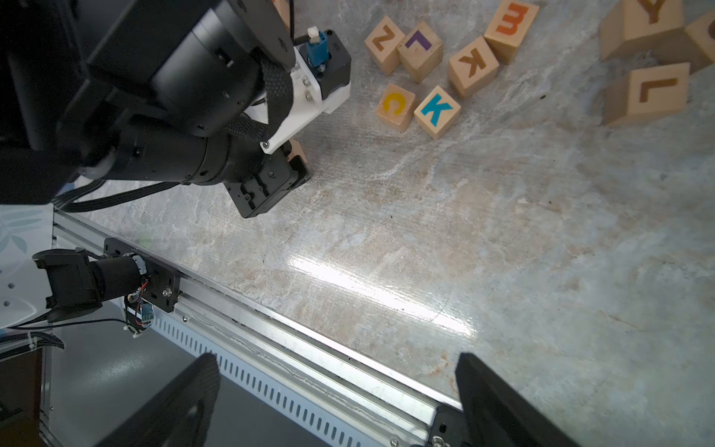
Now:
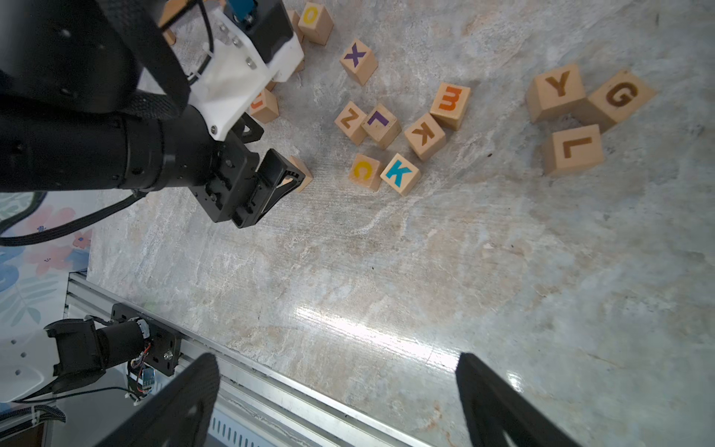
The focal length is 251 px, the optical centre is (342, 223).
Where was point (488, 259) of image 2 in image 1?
[520, 215]
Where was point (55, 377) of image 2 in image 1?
[48, 309]
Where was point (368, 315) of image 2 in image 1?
[382, 265]
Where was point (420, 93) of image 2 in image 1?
[470, 14]
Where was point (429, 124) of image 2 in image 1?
[481, 51]
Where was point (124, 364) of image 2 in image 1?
[121, 298]
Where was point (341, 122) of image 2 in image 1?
[372, 42]
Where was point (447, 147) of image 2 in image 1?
[494, 84]
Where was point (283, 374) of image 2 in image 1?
[288, 317]
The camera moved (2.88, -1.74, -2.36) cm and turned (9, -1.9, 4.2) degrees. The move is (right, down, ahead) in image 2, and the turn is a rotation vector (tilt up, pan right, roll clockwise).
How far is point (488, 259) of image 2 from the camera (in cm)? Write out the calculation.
Match in image 1: (520, 215)
Lens distortion: small
Corrected for the turn = (520, 215) rotated by (-9, 1.9, -4.2) degrees = (534, 241)
Disparity in x = 534 - 488 = 46 px
Pixels from centre = 534 - 342 = 192 px
Depth = (focal length · move right - pixels from centre · move ahead) / disparity = (251 · 2.88 - 192 · (-2.36)) / 46 = (722.88 - (-453.12)) / 46 = 1176 / 46 = 25.6 cm
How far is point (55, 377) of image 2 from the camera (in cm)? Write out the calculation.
Match in image 1: (48, 309)
Lens distortion: small, but non-square pixels can throw off triangulation
Depth ≈ 35.0 cm
